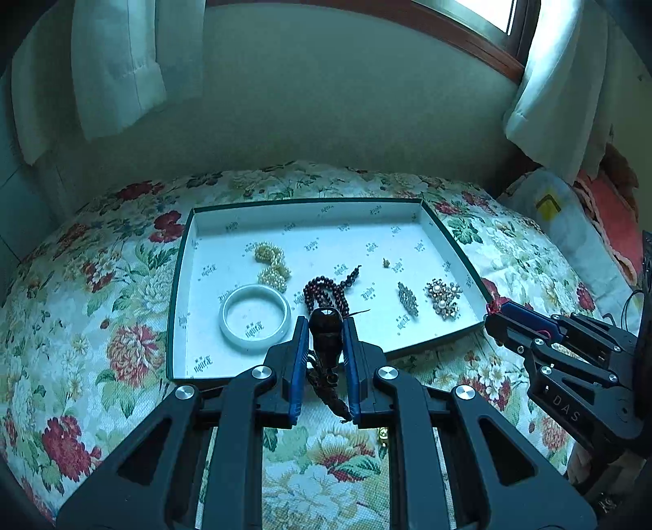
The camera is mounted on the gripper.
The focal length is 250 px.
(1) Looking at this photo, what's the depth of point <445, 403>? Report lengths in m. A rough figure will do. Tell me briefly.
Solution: Estimated at 0.07 m.
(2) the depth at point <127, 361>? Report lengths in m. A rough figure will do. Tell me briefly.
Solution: Roughly 0.17 m from the viewpoint.
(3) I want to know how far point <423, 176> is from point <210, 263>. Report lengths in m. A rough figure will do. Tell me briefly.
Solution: Just about 0.50 m.
